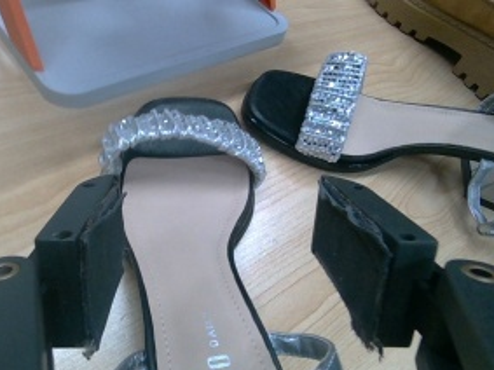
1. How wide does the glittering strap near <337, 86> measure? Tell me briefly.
About 29 millimeters.
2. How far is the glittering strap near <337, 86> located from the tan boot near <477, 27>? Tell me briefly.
I'd say 227 millimeters.
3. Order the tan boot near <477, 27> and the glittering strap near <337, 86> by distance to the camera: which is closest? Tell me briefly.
Looks like the glittering strap.
